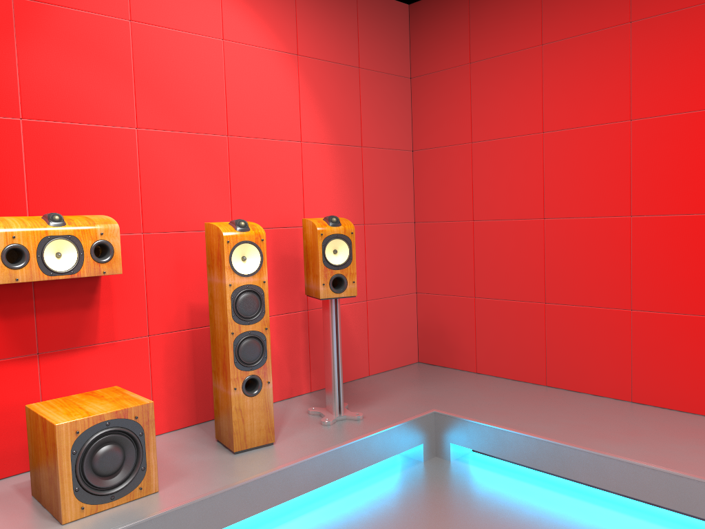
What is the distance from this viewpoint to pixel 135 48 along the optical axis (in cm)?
289

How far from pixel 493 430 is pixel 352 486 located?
74 cm

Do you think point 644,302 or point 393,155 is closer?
point 644,302

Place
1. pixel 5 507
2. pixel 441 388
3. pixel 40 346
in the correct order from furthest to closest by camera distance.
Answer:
pixel 441 388 → pixel 40 346 → pixel 5 507

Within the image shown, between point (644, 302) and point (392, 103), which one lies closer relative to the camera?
point (644, 302)

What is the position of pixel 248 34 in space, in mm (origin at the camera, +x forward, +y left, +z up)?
(3321, 564, 1253)

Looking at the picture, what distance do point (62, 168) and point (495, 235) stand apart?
2.47m

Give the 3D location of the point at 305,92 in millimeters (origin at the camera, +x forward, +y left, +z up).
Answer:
(3602, 278, 1013)

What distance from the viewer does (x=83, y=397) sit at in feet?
8.02

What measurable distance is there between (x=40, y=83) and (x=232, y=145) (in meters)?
0.97

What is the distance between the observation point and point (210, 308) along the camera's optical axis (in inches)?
113

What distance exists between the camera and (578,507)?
2.65 m

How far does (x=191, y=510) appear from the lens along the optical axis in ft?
7.48

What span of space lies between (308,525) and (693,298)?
7.05 ft

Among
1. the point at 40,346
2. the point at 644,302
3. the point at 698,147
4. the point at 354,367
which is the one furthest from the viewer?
the point at 354,367

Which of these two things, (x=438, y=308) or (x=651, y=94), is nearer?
(x=651, y=94)

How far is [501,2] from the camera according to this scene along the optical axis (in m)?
3.68

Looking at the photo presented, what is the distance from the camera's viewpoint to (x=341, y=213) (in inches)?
151

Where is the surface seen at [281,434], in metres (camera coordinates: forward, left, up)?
(2.97, 0.34, -0.83)

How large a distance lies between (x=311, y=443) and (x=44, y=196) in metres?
1.61

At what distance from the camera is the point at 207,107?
3.16m

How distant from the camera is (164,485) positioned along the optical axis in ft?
7.97

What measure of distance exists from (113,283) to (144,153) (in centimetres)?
64
